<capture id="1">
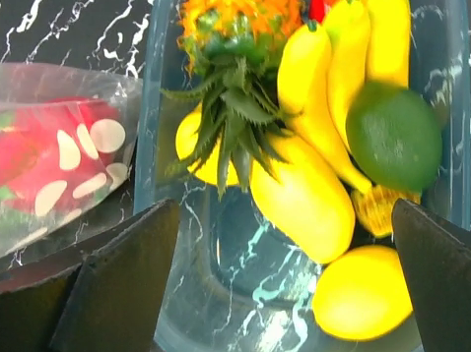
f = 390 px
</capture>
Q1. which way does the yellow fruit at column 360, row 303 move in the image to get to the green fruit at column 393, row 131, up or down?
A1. up

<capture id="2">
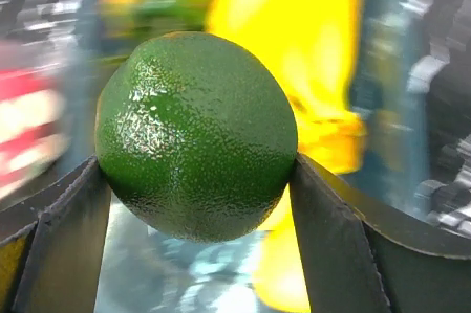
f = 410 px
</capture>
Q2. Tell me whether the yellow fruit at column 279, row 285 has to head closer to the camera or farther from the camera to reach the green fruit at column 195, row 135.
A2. closer

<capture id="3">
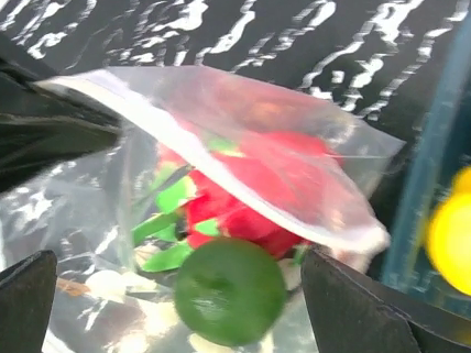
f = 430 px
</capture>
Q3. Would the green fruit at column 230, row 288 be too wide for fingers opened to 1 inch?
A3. yes

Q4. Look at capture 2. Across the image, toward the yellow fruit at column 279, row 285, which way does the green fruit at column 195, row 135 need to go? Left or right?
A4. right

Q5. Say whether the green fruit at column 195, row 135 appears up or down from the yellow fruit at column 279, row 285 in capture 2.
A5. up

